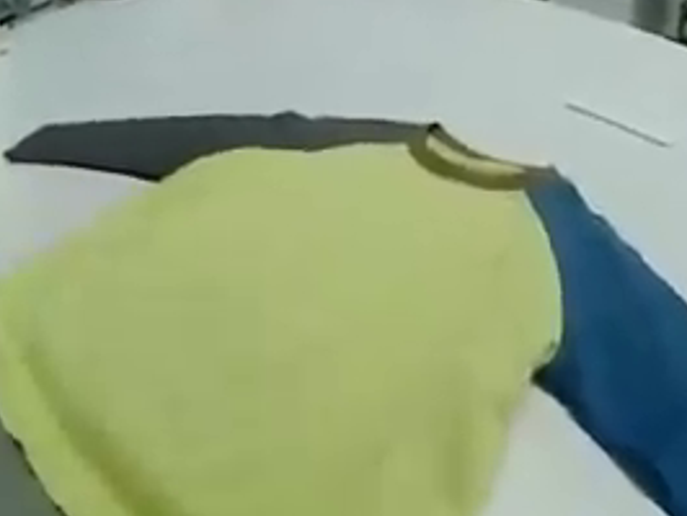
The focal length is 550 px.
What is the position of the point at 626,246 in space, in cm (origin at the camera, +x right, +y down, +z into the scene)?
(20.8, -1.6, 36.6)

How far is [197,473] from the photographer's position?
237 millimetres

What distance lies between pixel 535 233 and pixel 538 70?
0.395 metres

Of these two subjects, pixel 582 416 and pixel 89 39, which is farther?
pixel 89 39

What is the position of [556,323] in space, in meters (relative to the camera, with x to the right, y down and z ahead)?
(0.125, 0.034, 0.301)

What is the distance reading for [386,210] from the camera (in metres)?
0.399

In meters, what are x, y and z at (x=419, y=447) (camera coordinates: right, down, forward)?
(0.037, 0.088, 0.243)

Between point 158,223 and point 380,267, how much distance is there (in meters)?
0.176

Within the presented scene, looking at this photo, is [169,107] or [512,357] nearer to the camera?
[512,357]

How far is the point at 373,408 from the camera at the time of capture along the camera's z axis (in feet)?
0.866

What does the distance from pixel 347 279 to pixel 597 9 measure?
91.82 inches

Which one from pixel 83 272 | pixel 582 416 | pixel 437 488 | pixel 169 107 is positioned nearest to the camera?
pixel 437 488

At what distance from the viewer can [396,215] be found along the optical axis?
394mm

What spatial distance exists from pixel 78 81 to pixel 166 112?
28.5 cm

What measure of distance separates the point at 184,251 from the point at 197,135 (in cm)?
19.9

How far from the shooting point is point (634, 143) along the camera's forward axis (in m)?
0.510

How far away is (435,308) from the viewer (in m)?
0.319

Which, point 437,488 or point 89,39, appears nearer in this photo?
point 437,488

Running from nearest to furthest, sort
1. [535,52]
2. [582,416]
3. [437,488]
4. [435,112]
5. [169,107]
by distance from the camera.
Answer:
[437,488]
[582,416]
[435,112]
[169,107]
[535,52]

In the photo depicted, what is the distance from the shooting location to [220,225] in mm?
393

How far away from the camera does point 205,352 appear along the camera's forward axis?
29.9 cm

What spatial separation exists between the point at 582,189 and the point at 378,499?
0.326 metres

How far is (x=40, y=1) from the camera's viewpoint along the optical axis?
201.01 inches
